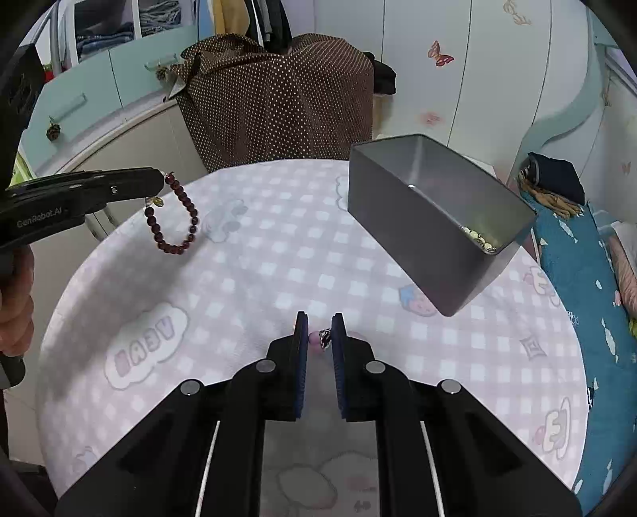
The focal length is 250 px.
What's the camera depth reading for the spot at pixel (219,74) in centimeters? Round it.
Roughly 52 cm.
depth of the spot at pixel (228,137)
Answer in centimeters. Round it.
Roughly 69 cm.
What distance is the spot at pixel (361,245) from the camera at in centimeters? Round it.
Roughly 21 cm.
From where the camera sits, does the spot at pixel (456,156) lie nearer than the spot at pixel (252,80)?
Yes.
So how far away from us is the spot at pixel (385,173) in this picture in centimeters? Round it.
Roughly 16 cm.
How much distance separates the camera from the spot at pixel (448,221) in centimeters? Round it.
Roughly 13 cm.
